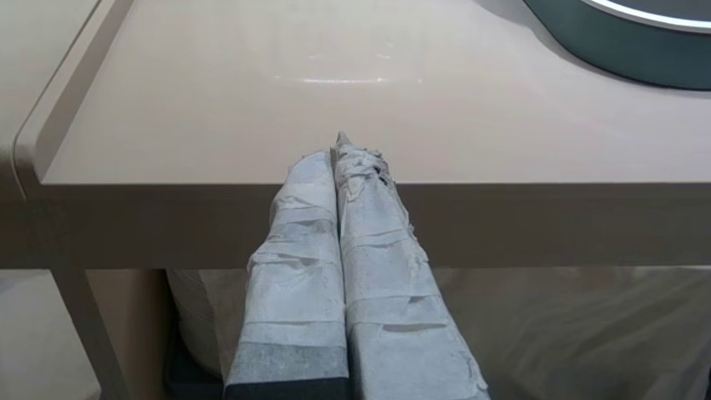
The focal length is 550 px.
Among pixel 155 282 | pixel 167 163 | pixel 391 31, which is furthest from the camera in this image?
pixel 155 282

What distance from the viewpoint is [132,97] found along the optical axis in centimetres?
44.3

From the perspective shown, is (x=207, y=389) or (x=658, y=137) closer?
(x=658, y=137)

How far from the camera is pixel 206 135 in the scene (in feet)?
1.338

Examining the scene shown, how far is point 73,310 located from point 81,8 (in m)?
0.326

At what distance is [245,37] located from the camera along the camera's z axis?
53.9 centimetres

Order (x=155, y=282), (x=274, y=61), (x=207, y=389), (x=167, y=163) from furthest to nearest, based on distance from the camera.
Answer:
(x=207, y=389)
(x=155, y=282)
(x=274, y=61)
(x=167, y=163)

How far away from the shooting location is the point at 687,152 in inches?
17.25

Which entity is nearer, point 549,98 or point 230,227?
point 230,227

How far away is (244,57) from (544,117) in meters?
0.269

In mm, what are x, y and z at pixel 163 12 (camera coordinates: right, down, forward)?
(-210, -205, 570)

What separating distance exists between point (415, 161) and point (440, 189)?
0.096ft

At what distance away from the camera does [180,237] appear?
402 mm

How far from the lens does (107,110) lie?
42.5 cm

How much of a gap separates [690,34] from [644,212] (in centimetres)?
16.6

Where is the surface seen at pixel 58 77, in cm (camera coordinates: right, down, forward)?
(-24.0, -9.9, 41.0)

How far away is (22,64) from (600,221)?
509 mm

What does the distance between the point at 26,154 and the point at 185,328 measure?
40.7 centimetres

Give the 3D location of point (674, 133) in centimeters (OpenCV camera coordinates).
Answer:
(24.7, -5.3, 45.7)

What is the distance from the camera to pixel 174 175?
0.370m

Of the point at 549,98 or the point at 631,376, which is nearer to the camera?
the point at 549,98

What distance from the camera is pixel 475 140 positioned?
428mm

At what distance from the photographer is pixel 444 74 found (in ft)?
1.654
